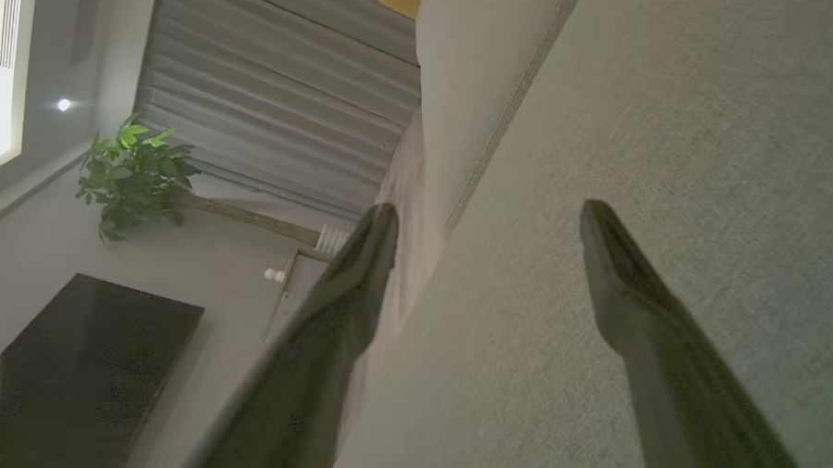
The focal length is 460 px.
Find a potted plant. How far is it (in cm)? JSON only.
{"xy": [134, 175], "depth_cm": 299.6}
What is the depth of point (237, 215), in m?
3.488
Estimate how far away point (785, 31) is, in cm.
17.2
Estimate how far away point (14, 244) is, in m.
2.554
